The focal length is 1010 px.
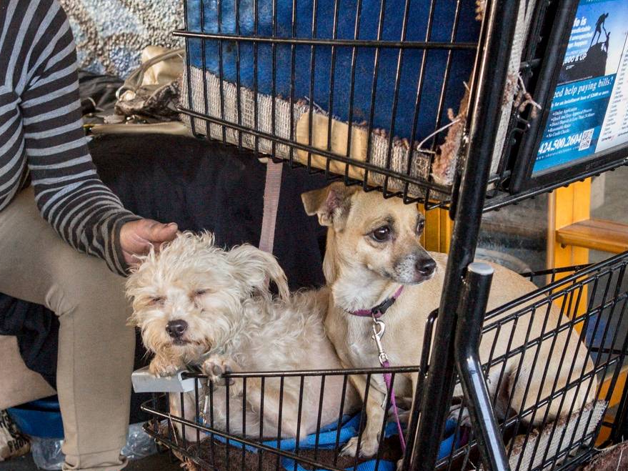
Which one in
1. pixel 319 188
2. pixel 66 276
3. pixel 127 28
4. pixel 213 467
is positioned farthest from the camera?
pixel 127 28

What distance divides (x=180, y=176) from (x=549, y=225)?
3.34ft

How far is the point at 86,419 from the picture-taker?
7.13 ft

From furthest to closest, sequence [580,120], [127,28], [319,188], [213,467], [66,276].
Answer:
[127,28]
[319,188]
[66,276]
[213,467]
[580,120]

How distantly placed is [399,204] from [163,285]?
475mm

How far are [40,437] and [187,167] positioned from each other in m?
0.81

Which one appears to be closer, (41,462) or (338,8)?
(338,8)

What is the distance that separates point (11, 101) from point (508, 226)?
1493mm

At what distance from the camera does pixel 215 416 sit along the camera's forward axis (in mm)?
2064

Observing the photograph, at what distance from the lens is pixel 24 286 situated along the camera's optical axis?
2218mm

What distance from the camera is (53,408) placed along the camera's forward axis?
258 cm

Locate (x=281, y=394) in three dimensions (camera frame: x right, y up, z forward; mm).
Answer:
(-54, -262, 1664)

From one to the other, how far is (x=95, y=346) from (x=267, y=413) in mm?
396

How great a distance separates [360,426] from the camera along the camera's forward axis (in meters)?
2.07

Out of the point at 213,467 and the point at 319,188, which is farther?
the point at 319,188

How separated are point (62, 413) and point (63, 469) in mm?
128

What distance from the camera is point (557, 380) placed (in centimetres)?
163

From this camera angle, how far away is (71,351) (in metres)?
2.16

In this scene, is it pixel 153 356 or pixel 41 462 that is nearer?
pixel 153 356

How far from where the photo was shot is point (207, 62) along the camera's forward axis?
5.22 ft

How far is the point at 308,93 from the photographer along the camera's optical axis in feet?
4.75

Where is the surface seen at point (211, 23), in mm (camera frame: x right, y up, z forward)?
(-159, 326, 1567)

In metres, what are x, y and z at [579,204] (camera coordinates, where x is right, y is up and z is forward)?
(0.73, 0.08, 2.82)
